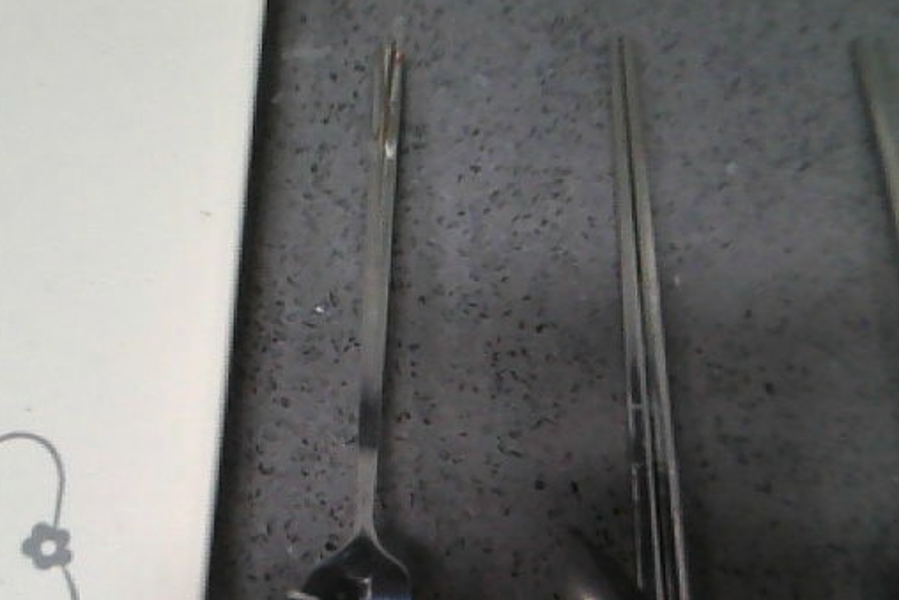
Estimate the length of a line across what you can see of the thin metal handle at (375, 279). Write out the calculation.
Real size ≈ 13.7 cm
Opposite edges: (360, 531), (391, 41)
Size in the image = √((391 - 360)² + (531 - 41)²) = 491 px
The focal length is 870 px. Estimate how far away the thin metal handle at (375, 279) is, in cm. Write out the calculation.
Depth = focal length × real size / size in the image = 870 × 13.7 / 491 = 24.3 cm
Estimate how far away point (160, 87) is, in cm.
23.9
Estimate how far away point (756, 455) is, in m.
0.228
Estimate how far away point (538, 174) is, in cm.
24.1
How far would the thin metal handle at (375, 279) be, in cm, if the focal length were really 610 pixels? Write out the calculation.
Depth = focal length × real size / size in the image = 610 × 13.7 / 491 = 17.0 cm
